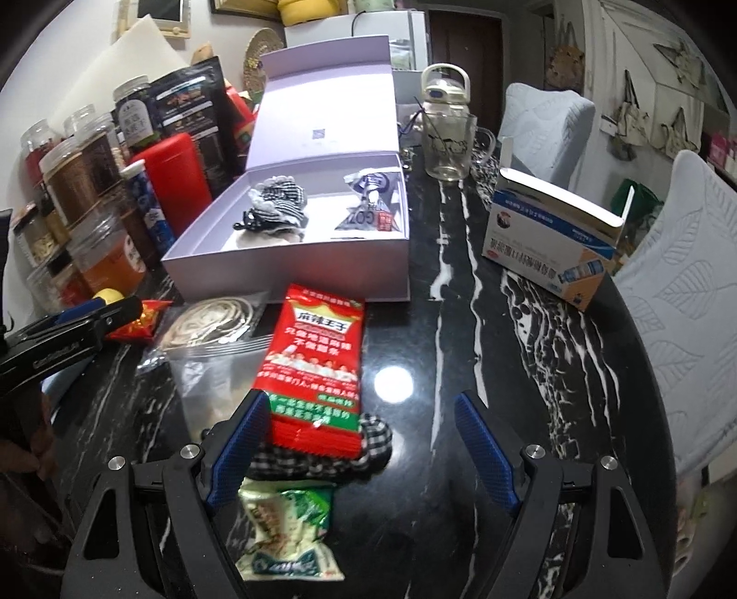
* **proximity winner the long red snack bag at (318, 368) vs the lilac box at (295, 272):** the long red snack bag
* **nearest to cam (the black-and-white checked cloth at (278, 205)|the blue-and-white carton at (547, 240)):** the blue-and-white carton
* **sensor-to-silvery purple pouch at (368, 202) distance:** 0.265 m
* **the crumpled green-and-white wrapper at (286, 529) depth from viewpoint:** 0.109 m
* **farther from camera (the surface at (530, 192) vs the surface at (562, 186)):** the surface at (562, 186)
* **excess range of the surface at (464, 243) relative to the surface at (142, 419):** 0.113 m
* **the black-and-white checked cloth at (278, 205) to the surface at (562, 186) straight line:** 0.528 m
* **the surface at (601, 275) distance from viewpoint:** 0.170 m
